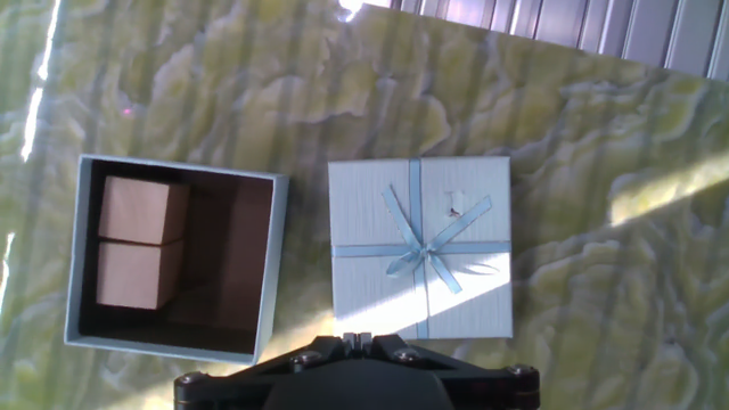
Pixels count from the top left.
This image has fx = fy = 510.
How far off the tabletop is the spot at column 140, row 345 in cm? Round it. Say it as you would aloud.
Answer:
Five centimetres.
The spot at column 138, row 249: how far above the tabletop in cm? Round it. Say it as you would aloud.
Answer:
Five centimetres.
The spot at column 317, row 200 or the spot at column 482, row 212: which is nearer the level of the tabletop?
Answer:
The spot at column 317, row 200.
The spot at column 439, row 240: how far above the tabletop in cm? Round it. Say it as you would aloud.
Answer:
Four centimetres.
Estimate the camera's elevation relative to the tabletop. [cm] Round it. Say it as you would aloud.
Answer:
Forty-four centimetres.
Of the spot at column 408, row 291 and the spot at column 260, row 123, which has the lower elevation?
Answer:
The spot at column 260, row 123.
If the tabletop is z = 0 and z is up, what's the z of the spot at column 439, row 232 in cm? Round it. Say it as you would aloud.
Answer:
Four centimetres.
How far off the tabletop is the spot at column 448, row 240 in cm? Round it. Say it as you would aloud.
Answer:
Four centimetres.
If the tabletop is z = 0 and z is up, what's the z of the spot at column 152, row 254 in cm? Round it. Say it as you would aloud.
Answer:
Five centimetres.
